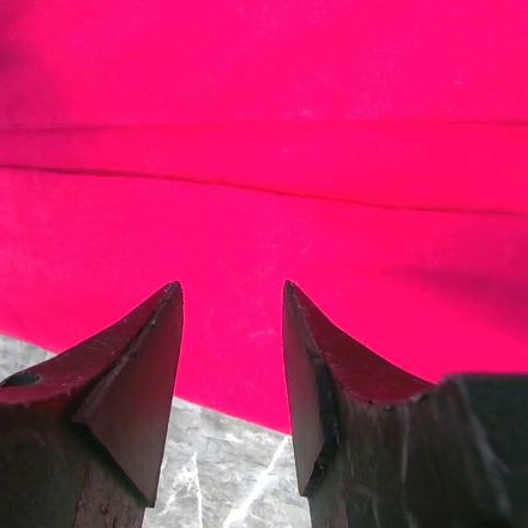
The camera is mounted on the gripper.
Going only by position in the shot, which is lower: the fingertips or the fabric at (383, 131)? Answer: the fingertips
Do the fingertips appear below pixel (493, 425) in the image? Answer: no
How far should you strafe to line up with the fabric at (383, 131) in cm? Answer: right: 5.3
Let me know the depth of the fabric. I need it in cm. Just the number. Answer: 16.6
